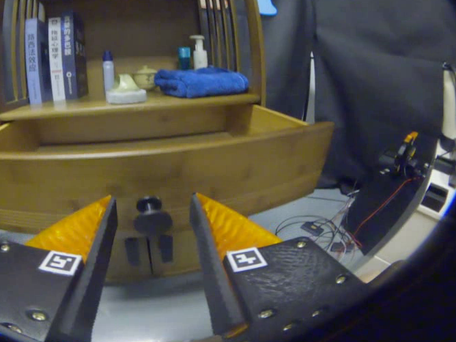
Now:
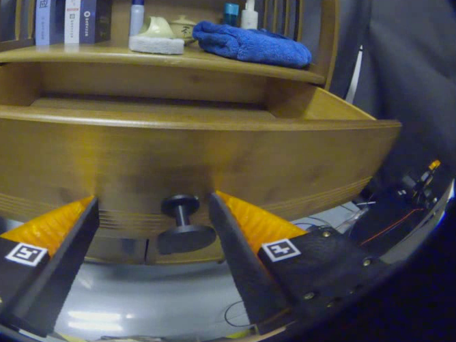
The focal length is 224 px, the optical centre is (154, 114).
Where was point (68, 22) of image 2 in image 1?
[54, 82]
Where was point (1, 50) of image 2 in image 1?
[7, 110]
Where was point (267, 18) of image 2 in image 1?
[214, 53]
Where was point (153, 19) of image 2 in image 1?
[121, 77]
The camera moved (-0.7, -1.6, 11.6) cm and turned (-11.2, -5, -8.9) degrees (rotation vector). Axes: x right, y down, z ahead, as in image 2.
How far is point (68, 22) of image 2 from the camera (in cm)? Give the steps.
Same point in image 1: (54, 82)
Lens distortion: too large to triangulate
Depth ≈ 41.9 cm
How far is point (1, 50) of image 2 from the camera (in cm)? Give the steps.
Same point in image 1: (7, 110)
Lens distortion: too large to triangulate
Depth ≈ 29.0 cm
